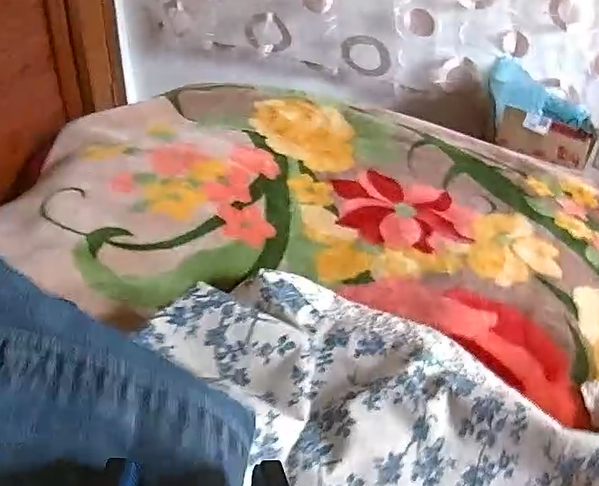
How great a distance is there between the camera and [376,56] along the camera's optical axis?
157.7 cm

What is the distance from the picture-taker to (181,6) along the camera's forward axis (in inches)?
63.65

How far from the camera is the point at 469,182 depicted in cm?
89.5

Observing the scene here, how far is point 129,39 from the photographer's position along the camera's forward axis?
5.701ft

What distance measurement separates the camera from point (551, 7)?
4.340 feet

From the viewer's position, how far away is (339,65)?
1627 mm

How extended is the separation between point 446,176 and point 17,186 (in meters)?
0.693

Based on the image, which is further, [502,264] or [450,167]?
[450,167]

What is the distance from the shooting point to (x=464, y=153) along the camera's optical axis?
968 millimetres

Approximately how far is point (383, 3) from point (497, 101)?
1.423 feet

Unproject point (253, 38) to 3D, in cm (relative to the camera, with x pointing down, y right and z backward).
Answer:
(-67.7, -12.2, -164.0)

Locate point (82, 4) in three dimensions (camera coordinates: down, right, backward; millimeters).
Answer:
(-408, -326, -748)

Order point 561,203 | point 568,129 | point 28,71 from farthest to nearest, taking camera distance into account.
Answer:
point 568,129
point 561,203
point 28,71

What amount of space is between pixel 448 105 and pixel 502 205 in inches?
33.43

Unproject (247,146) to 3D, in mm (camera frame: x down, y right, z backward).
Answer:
(-156, -78, -833)

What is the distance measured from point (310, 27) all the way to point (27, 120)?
110.7 centimetres

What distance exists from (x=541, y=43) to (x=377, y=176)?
0.978 meters

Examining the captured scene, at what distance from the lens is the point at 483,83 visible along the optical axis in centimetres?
153.2

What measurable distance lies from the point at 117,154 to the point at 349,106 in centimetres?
50.0

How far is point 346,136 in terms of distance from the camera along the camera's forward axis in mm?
934

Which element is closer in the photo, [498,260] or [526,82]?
[498,260]

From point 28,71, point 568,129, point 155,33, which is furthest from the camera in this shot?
point 155,33
